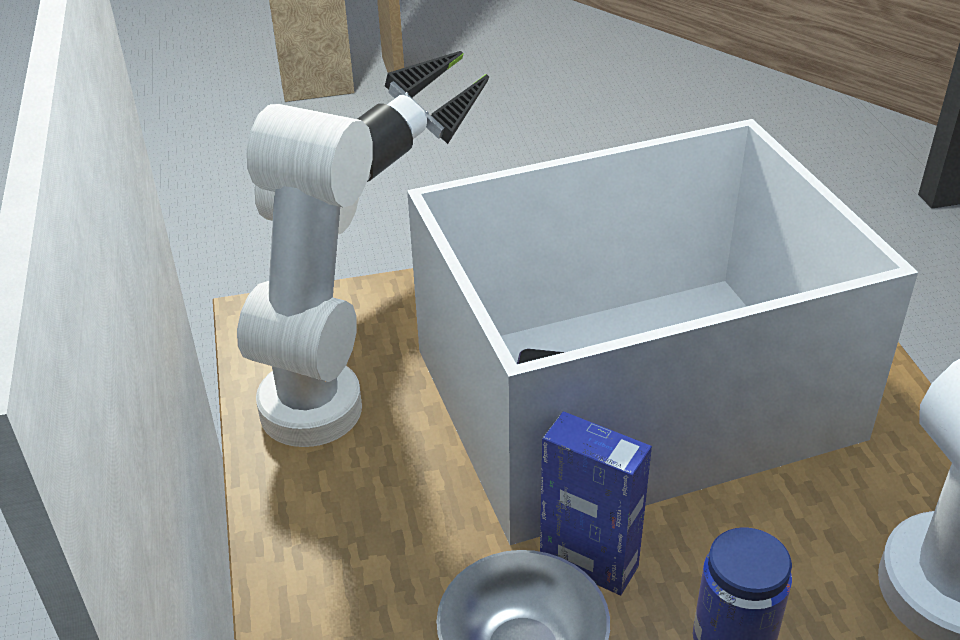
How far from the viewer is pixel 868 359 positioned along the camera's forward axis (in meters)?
1.079

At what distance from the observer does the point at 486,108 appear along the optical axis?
3.499 meters

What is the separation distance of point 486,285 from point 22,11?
352.5cm

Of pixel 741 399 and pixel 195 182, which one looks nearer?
pixel 741 399

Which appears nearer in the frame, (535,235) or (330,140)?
(330,140)

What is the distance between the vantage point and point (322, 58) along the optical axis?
3.490 metres

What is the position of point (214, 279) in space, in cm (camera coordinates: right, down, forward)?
(-67.8, -10.3, 285.3)

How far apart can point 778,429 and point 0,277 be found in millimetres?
757

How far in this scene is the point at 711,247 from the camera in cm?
132.7

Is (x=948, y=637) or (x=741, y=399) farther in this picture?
(x=741, y=399)

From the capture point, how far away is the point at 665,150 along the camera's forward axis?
1213 millimetres

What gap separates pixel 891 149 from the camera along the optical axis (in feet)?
10.699

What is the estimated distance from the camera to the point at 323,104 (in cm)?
354.1

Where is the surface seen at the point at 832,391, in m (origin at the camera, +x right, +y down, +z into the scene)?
(0.344, 0.070, 1.091)

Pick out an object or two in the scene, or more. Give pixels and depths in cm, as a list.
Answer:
- jar [743, 587]: 88.5 cm

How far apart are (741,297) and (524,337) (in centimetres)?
26.9

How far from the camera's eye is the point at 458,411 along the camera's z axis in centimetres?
115.5

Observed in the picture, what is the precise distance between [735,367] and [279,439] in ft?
1.563
